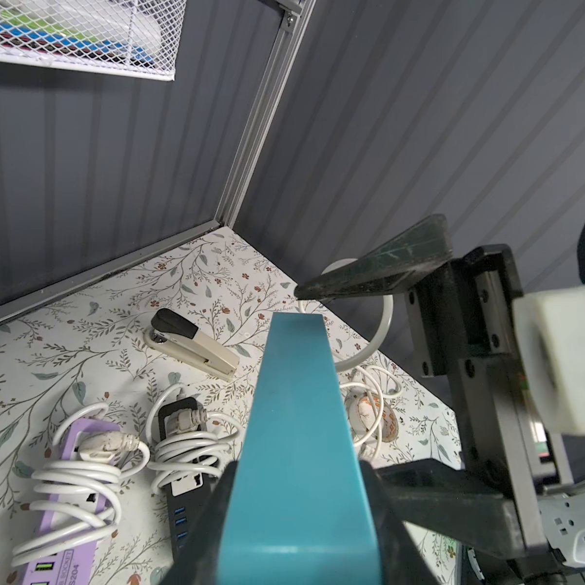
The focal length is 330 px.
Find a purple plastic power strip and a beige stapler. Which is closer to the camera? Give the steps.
Purple plastic power strip: pixel (53, 565), depth ≈ 27.3 cm
Beige stapler: pixel (174, 336), depth ≈ 49.1 cm
Depths: 27.3 < 49.1
Closer to the camera: purple plastic power strip
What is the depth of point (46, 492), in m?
0.299
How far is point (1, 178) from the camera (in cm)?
36.7
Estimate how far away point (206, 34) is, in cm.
47.8
